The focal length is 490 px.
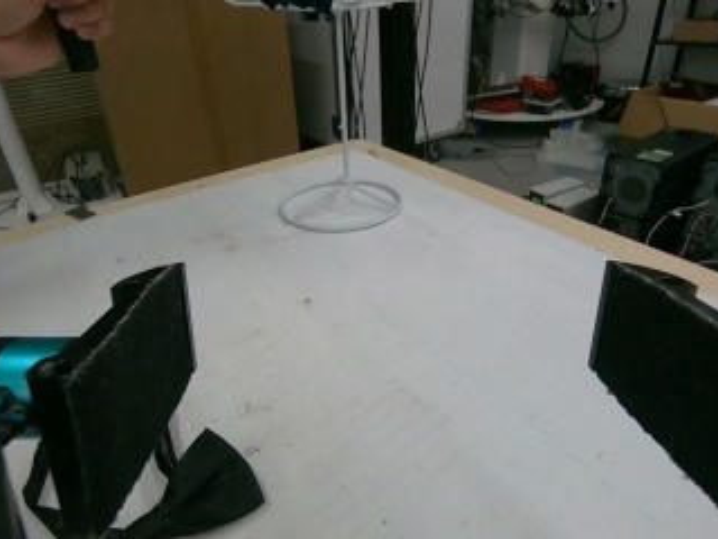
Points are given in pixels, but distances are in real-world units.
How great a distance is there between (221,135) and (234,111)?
0.370 feet

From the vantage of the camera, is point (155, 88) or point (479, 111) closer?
point (155, 88)

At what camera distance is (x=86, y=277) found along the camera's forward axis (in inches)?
17.45

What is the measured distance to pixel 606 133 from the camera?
2804 mm

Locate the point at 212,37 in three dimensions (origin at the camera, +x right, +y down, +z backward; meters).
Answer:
(-0.546, -0.863, -1.783)

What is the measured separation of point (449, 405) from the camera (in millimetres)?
293

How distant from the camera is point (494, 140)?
282.2cm

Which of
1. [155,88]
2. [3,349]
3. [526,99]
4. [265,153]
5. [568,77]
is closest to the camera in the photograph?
[3,349]

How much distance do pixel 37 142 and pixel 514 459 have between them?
261.2 centimetres

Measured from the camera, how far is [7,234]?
537 millimetres

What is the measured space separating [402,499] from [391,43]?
1286 mm

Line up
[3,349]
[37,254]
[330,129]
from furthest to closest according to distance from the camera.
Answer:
[330,129] → [37,254] → [3,349]

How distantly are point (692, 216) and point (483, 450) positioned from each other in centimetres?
163.4

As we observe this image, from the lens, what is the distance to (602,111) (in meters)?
2.962

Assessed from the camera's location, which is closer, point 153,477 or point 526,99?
point 153,477

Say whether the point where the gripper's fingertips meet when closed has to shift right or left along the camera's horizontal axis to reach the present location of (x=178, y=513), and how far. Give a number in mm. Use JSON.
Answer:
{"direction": "left", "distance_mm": 89}

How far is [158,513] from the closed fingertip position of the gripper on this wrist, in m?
0.181

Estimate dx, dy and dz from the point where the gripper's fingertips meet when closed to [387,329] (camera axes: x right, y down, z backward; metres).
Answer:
(0.015, 0.037, -0.246)

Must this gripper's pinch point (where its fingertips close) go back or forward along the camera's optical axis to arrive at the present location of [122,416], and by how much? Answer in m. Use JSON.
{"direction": "back", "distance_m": 0.045}

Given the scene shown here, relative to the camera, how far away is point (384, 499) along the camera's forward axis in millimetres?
243

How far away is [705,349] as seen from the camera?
0.072 m

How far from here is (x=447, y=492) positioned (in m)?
0.244

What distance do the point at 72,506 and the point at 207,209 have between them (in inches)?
20.96

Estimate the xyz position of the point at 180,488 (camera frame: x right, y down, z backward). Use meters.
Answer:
(-0.085, 0.104, -0.229)

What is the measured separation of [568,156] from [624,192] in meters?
1.098

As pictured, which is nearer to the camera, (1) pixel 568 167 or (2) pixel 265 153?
(2) pixel 265 153

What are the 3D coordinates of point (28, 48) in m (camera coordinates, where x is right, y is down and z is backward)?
(-0.249, -0.166, -0.355)
